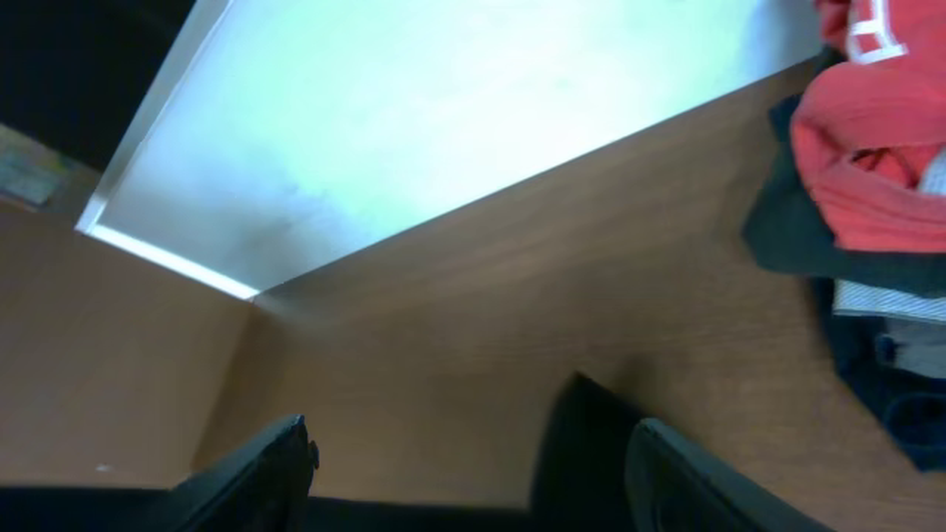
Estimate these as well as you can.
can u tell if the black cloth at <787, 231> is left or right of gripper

right

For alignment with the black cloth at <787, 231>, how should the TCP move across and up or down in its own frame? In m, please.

0.184 to the right; 0.026 down

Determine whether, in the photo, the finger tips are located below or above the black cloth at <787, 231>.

below

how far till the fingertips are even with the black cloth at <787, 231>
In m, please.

0.189

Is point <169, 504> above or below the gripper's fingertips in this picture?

below

